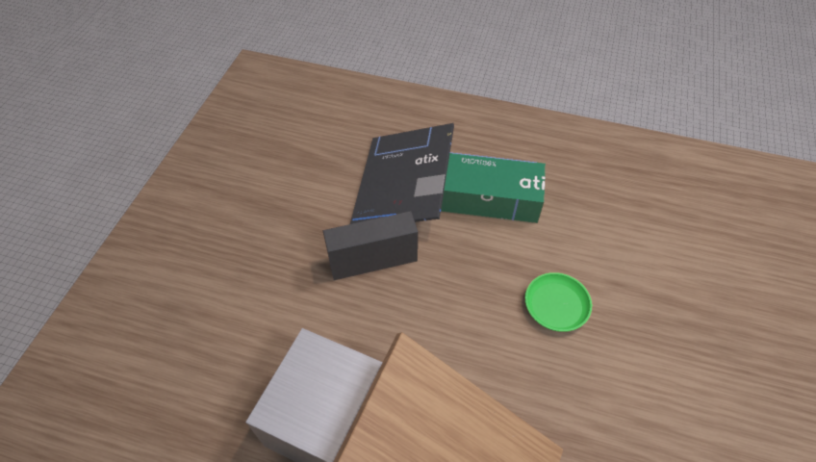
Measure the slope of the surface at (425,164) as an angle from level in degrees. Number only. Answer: 22
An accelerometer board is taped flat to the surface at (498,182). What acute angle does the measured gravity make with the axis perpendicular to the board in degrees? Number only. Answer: 0
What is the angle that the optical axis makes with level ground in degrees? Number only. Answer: 55
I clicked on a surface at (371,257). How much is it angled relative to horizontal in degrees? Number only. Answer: 90
